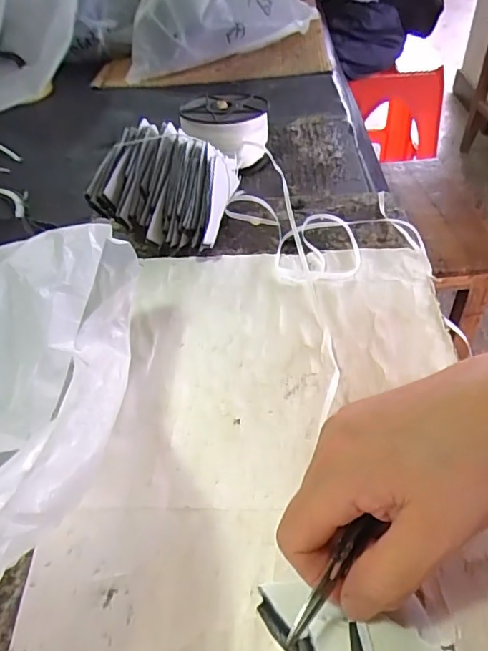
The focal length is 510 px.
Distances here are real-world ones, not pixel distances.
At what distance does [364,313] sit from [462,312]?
0.529 m

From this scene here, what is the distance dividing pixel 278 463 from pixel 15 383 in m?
0.152

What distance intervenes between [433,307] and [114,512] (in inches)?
10.27

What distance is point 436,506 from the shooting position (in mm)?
195

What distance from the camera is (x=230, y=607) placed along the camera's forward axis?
0.248 m

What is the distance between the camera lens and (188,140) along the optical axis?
424mm

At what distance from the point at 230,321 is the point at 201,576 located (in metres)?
0.180

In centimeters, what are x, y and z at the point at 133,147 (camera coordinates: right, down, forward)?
(-9.3, -15.0, 43.2)

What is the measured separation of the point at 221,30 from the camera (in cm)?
76.1

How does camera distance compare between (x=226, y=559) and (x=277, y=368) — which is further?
(x=277, y=368)

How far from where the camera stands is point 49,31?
78.2 centimetres

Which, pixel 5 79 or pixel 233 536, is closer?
pixel 233 536

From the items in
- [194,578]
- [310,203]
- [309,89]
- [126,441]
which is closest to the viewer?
[194,578]

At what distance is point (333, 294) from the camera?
40.2 cm

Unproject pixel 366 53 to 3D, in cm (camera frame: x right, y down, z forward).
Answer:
(31.7, -70.4, 132.4)

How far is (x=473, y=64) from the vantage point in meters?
2.398

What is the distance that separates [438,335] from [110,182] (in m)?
0.285

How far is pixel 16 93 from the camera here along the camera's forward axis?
79.2 centimetres

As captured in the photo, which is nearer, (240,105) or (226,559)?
(226,559)

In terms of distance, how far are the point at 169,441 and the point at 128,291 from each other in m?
0.103

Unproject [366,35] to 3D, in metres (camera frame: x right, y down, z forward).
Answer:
(0.311, -0.734, 1.296)

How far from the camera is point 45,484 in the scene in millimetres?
180

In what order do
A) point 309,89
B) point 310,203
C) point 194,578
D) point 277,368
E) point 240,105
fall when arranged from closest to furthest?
point 194,578 < point 277,368 < point 310,203 < point 240,105 < point 309,89
